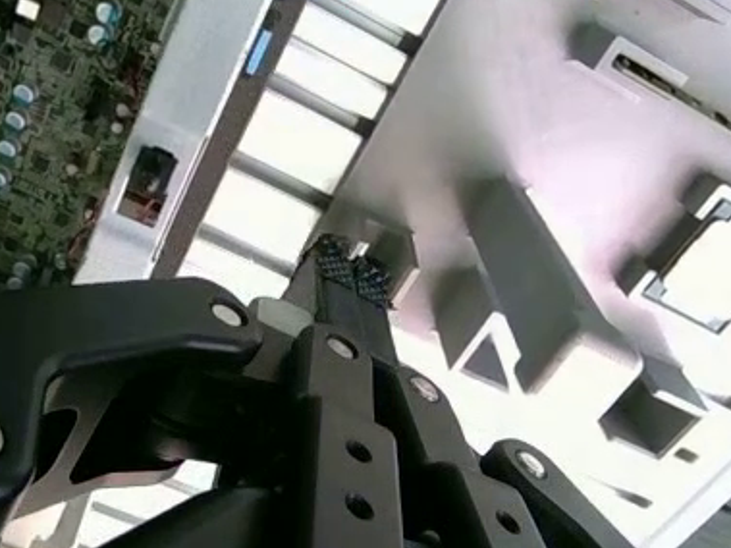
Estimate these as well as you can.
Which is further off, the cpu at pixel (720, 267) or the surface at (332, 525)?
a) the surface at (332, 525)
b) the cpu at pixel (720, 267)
b
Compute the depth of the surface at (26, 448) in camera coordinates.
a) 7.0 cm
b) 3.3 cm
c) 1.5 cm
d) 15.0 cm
a
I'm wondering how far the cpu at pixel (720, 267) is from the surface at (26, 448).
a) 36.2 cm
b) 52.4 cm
a
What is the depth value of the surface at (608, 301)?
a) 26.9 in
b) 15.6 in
b
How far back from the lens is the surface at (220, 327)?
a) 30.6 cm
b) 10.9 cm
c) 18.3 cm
b
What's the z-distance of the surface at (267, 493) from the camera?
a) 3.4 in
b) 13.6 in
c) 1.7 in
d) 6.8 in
a
